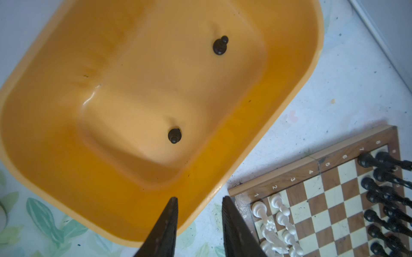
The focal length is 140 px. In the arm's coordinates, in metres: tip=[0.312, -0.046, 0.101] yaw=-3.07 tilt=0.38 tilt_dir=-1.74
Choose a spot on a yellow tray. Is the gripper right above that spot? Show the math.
Yellow tray: pixel (66, 155)
Going straight down, the gripper lands at: (193, 161)
Gap right in the image ≈ -0.123 m
Gap up in the image ≈ 0.017 m
Image right, in the arm's axes = (cos(yaw), sin(yaw)) = (cos(-3.07), sin(-3.07)) = (-0.997, -0.072)
Image up, in the arm's axes = (-sin(yaw), cos(yaw)) = (0.072, -0.997)
Move = gap right × image right + gap up × image up = -0.123 × (-0.997, -0.072) + 0.017 × (0.072, -0.997) = (0.124, -0.008) m
Goal = tip + move = (0.312, -0.046) + (0.124, -0.008) = (0.436, -0.054) m
Length of the move = √(0.124² + (-0.008)²) = 0.124 m
Lined up (within 0.02 m)? 0.124 ≥ 0.02, so no
